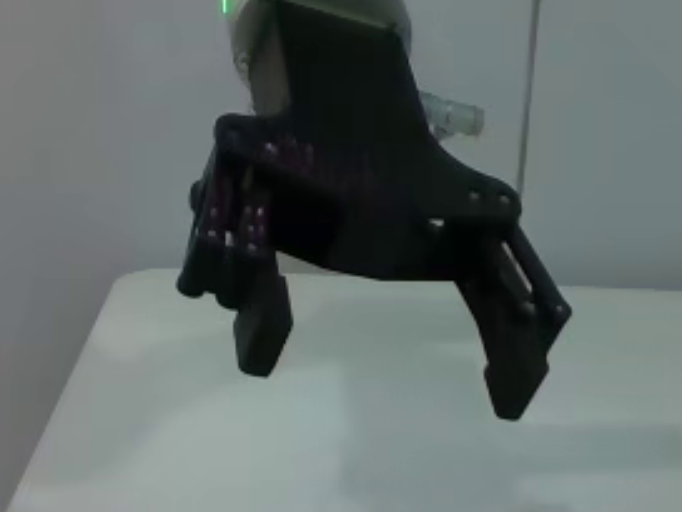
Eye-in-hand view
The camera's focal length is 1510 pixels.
(1) What is the distance between point (109, 478) and point (635, 365), measured point to point, in millimetres?
Solution: 280 mm
(2) What is the distance between point (302, 498) and point (254, 475), measured point to point, in millimetres?
Solution: 26 mm
(3) What is the distance between point (141, 325) and point (552, 166), measured point to point, in millimetres?
Solution: 250 mm
(4) Compared to point (254, 475), how much farther from the lens is point (552, 166), in millimetres?
Solution: 248 mm
